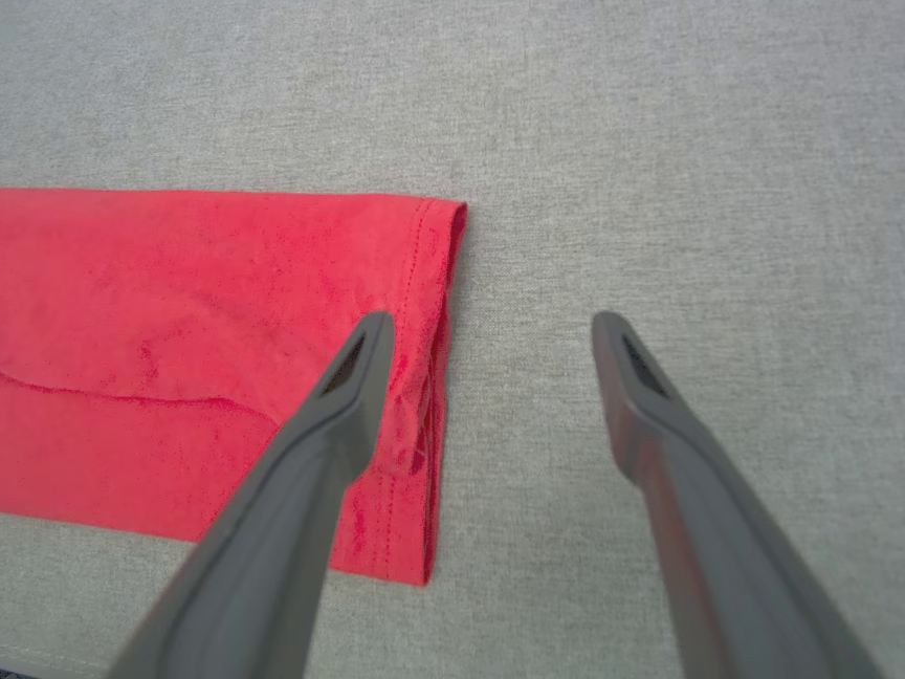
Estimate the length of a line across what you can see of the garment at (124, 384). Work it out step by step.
Physical span ~ 14.7 cm
Edge pixels: (111, 529), (142, 191)
Apparent span = sqrt((142 - 111)**2 + (529 - 191)**2) = 339 px
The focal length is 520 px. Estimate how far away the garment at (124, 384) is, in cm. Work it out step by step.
Depth = focal length * physical span / apparent span = 520 * 14.7 / 339 = 22.5 cm
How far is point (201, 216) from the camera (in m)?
0.224
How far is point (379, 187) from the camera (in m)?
0.222
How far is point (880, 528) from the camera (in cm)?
16.0
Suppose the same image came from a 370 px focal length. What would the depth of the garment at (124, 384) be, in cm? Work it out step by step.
Depth = focal length * physical span / apparent span = 370 * 14.7 / 339 = 16.0 cm
